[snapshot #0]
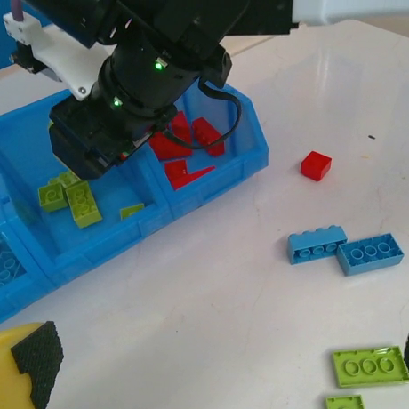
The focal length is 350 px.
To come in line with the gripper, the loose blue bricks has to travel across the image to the left.
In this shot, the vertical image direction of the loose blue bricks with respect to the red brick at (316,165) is down.
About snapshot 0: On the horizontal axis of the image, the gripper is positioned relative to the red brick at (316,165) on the left.
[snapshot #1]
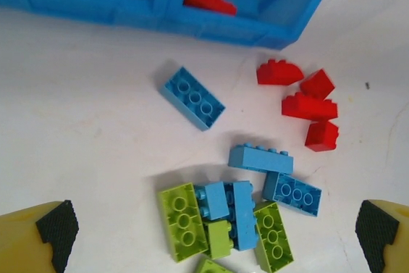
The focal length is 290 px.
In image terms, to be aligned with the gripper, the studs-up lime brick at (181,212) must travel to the right.
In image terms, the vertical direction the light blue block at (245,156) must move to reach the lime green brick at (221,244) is down.
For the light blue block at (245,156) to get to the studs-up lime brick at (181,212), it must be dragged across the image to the left.
